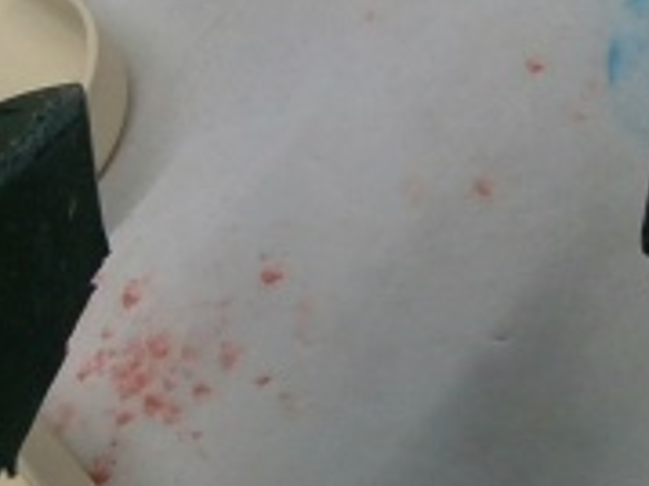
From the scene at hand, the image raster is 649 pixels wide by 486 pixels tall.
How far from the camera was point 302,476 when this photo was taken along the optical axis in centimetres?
14.4

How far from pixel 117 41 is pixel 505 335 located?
12.9 centimetres

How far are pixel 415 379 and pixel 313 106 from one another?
66 mm

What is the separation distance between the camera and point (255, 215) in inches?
6.66

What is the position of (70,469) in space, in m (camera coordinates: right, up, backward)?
(-0.050, -0.044, -0.157)

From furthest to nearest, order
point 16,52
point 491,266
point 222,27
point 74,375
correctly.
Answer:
point 16,52
point 222,27
point 74,375
point 491,266

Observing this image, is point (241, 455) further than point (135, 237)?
No

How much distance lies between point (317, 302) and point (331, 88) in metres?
0.050

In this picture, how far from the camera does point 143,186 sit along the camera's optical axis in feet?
0.599

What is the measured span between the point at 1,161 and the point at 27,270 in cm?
1.2

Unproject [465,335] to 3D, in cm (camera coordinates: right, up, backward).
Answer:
(2.5, -1.6, -14.3)

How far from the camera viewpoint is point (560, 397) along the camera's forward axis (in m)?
0.134

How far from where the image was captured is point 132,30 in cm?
20.6

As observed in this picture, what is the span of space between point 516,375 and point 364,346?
28 millimetres

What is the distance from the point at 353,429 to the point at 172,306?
0.048 metres

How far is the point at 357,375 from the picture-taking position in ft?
0.484

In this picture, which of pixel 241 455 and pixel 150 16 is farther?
pixel 150 16

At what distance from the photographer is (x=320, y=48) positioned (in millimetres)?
181

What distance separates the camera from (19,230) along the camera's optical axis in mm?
87

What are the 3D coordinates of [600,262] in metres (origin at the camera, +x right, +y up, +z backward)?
(0.049, -0.003, -0.140)

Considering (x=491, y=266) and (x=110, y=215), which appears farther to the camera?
(x=110, y=215)

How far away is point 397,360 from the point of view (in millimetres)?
146

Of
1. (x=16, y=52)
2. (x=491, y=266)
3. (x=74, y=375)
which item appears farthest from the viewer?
(x=16, y=52)
